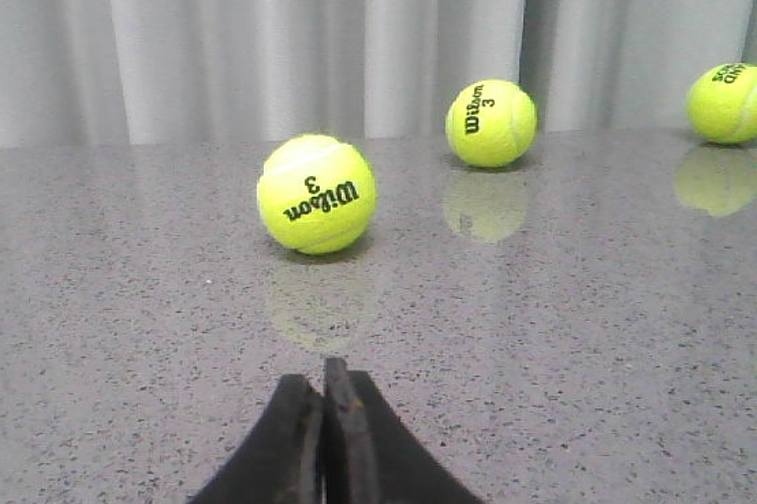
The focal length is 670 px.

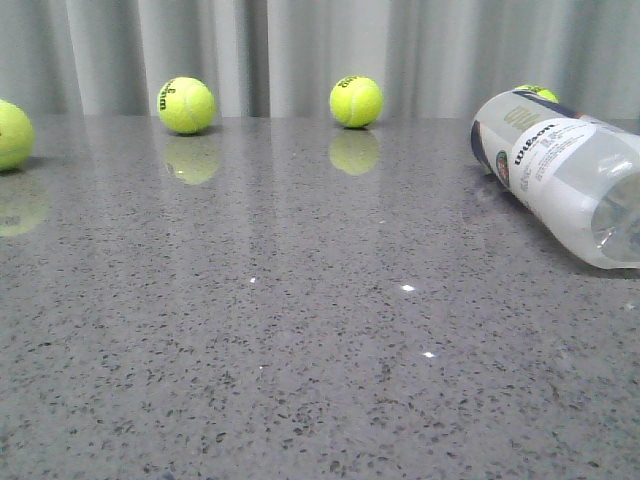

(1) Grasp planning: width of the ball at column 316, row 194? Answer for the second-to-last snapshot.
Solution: About 6.7 centimeters
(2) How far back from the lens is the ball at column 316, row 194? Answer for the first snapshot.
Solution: About 35.8 centimeters
